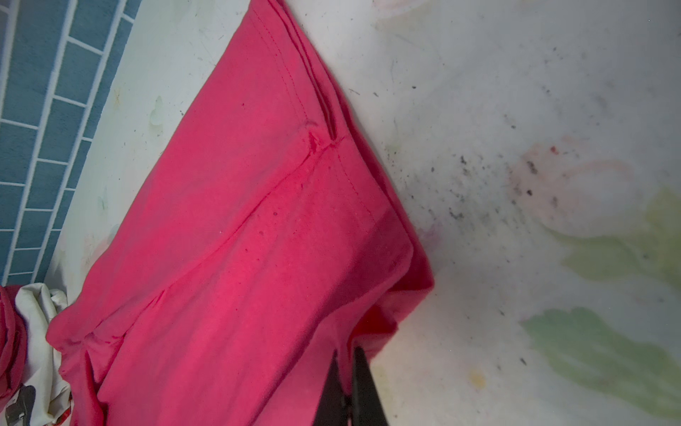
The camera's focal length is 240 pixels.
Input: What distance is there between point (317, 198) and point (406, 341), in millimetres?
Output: roughly 91 millimetres
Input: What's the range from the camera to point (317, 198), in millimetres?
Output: roughly 150 millimetres
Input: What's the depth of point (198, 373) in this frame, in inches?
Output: roughly 8.2 inches
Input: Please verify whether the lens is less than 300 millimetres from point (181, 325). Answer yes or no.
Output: yes
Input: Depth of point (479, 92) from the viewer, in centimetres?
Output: roughly 11.5 centimetres
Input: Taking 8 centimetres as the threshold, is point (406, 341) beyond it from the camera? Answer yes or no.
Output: yes
